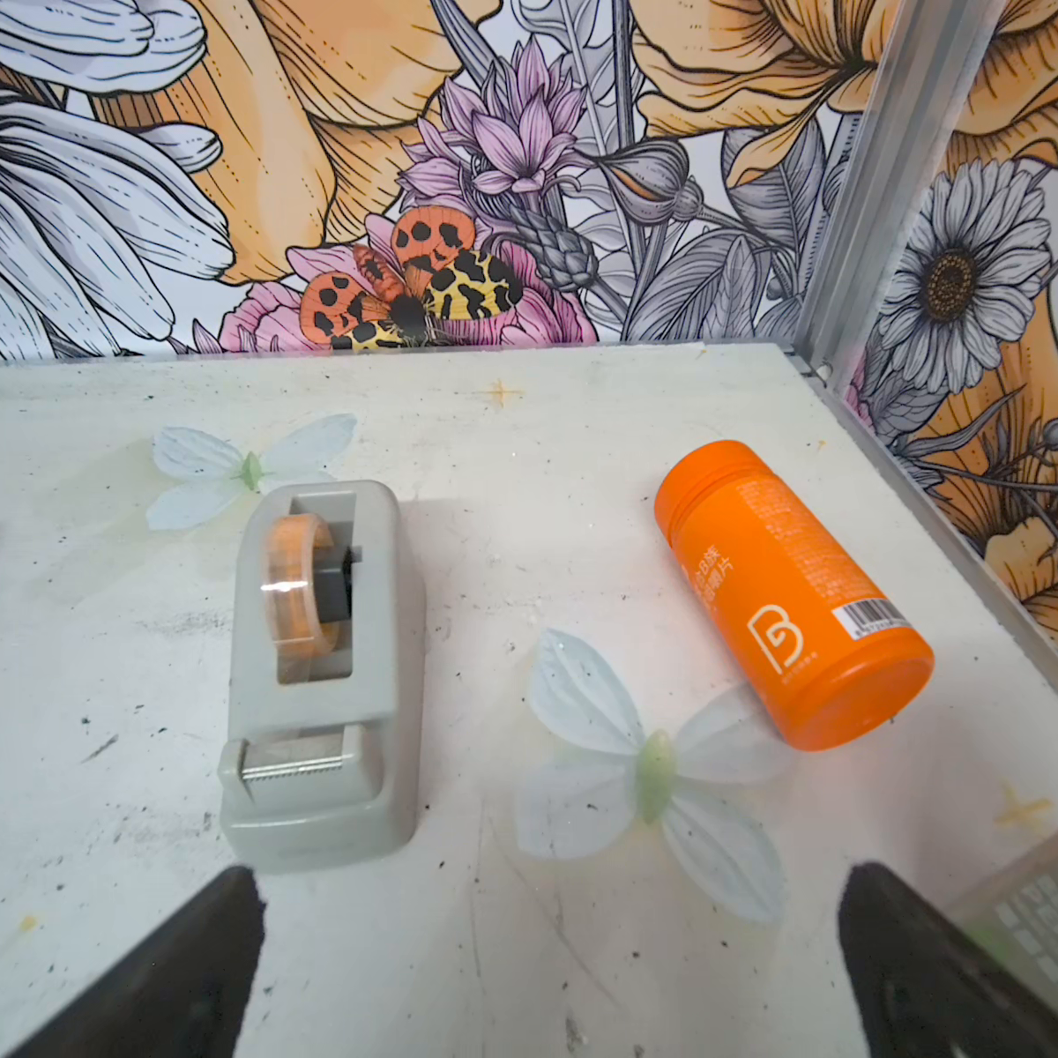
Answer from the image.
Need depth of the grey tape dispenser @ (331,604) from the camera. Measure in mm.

It's about 189 millimeters away.

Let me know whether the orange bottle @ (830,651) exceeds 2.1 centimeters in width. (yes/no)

yes

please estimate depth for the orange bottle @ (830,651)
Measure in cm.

18.1 centimeters, roughly.

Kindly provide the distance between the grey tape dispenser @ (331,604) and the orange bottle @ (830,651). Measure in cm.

I get 15.6 centimeters.

